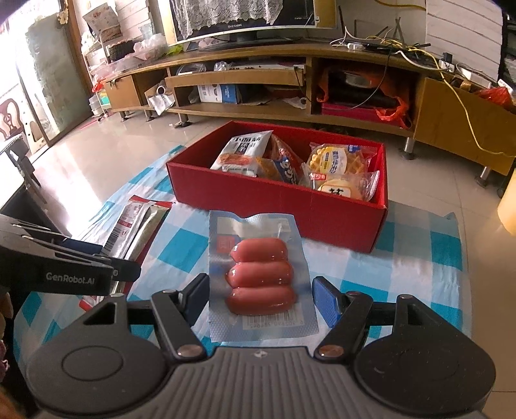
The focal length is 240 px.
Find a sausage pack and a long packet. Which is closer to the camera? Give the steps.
Sausage pack: at (260, 277), depth ~ 13.4 cm
Long packet: at (135, 222), depth ~ 20.6 cm
Compare the depths: 13.4 < 20.6
Answer: sausage pack
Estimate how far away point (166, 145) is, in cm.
106.7
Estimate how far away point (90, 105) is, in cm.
178.7
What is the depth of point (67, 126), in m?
1.78
